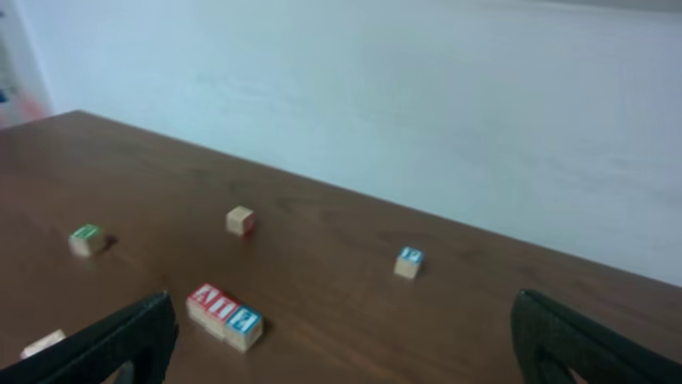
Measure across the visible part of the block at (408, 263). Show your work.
Real size ≈ 4.1 cm
Edge pixels: (404, 276), (413, 249)
Size in the image = √((413 − 404)² + (276 − 249)²) = 28 px
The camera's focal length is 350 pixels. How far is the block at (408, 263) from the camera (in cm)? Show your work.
Depth = focal length × real size / size in the image = 350 × 4.1 / 28 = 51.2 cm
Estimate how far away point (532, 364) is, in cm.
8.4
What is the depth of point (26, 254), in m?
0.48
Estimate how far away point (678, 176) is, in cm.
49.0
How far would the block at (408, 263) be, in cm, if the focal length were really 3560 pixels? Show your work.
Depth = focal length × real size / size in the image = 3560 × 4.1 / 28 = 521.3 cm
